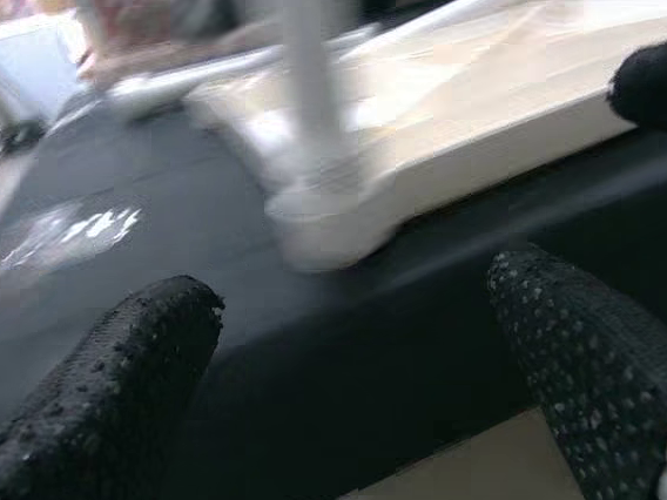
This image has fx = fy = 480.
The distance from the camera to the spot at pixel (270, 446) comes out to 207 millimetres.
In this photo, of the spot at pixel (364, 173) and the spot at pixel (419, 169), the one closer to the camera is the spot at pixel (364, 173).
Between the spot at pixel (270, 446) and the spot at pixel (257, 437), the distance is 9 millimetres.
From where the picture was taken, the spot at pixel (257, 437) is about 202 millimetres away.
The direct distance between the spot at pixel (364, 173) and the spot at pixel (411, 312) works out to 65 millimetres.
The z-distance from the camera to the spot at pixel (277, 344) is 214 millimetres.
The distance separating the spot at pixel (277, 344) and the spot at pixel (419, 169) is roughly 122 millimetres.
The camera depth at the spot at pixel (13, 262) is 346 millimetres.
